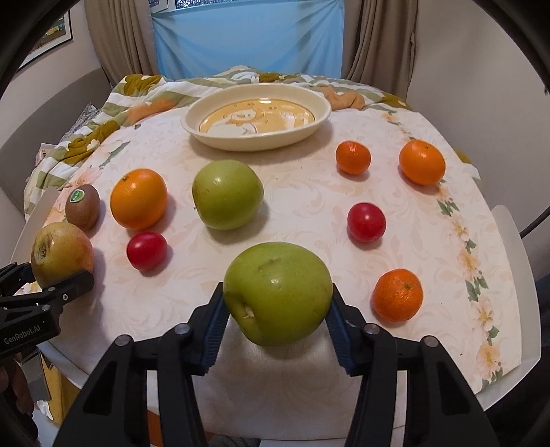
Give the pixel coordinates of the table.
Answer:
(509, 361)

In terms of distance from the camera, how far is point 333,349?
0.117 meters

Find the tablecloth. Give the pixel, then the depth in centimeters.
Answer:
[303, 193], 19.1 centimeters

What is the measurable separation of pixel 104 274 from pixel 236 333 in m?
0.138

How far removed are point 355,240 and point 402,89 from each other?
4.678ft

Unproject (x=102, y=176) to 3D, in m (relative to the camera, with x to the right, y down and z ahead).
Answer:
(-0.261, -0.087, 0.228)

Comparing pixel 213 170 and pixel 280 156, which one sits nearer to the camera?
pixel 213 170

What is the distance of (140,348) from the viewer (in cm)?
6.2

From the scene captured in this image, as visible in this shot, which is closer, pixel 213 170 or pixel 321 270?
pixel 321 270

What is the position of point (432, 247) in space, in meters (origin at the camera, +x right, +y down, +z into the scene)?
(0.144, 0.012, 0.156)

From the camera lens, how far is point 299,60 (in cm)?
107.3

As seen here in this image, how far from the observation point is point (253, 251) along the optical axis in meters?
0.099

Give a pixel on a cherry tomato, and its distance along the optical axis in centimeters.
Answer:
(147, 250), 13.6 centimeters

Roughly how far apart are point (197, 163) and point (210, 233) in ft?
0.342

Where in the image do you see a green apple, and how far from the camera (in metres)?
[277, 292], 0.083 metres

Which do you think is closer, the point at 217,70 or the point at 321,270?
the point at 321,270

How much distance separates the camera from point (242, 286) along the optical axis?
3.49 inches

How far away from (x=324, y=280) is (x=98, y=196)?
25.4 centimetres

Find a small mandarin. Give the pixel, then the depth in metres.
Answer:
(353, 157), 0.185 metres

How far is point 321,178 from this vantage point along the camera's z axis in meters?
0.202

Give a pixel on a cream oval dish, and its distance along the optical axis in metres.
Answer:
(256,138), 0.188 metres

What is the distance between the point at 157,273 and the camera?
0.148 meters

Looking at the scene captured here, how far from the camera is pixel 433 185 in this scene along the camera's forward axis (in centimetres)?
20.1
